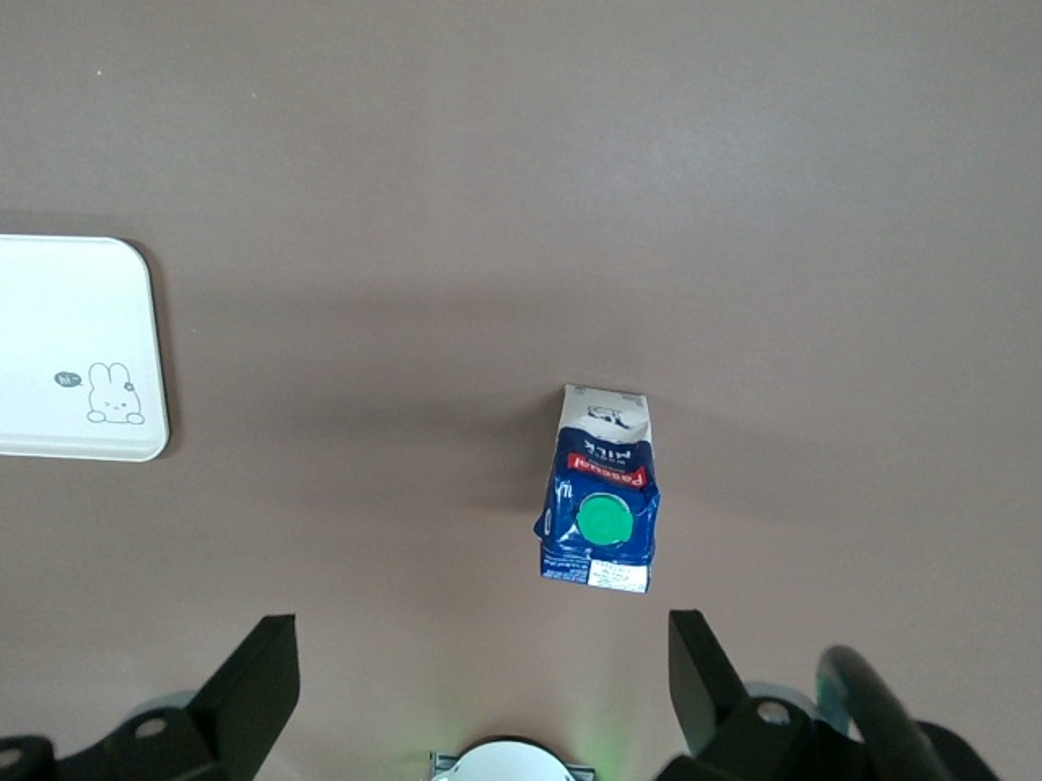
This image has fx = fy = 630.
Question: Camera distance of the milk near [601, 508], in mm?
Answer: 400 mm.

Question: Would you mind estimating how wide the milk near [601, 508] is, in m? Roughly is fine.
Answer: 0.07 m.

